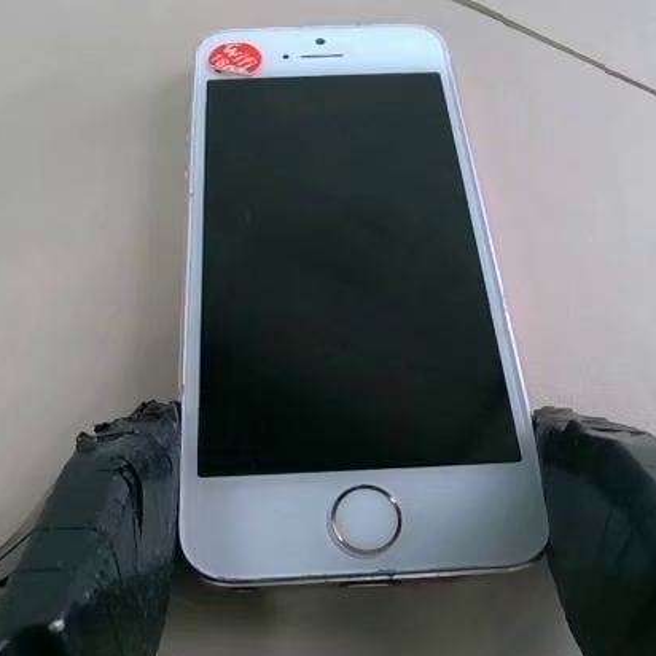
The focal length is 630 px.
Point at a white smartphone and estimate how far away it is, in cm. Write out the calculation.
Pixel: (347, 285)
Endpoints: (183, 310), (501, 296)
Apparent span = sqrt((501 - 183)**2 + (310 - 296)**2) = 318 px
True span ~ 5.4 cm
Distance from the camera = focal length * true span / apparent span = 630 * 5.4 / 318 = 10.7 cm
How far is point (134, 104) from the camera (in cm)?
13.3
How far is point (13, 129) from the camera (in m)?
0.131
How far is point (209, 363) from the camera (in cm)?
10.1
